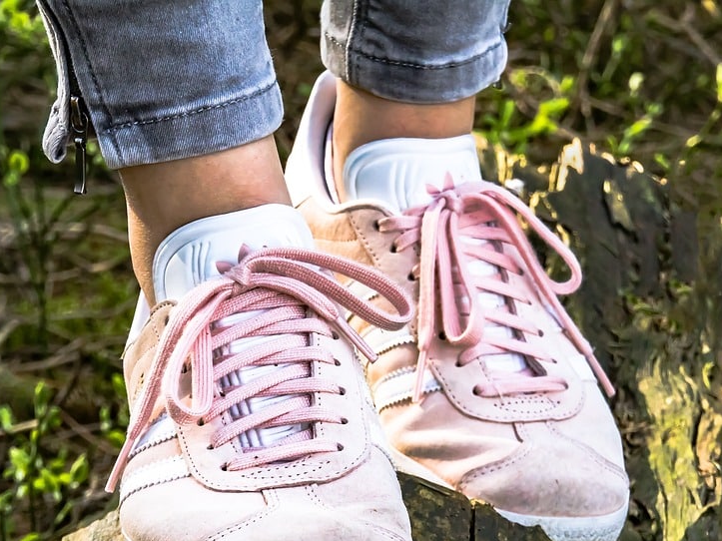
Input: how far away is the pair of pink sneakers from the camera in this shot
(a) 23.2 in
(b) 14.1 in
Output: a
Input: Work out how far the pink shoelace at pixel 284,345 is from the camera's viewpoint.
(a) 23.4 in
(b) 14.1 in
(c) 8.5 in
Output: a
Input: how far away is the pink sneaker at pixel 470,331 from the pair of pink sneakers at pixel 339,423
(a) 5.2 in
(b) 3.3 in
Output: b
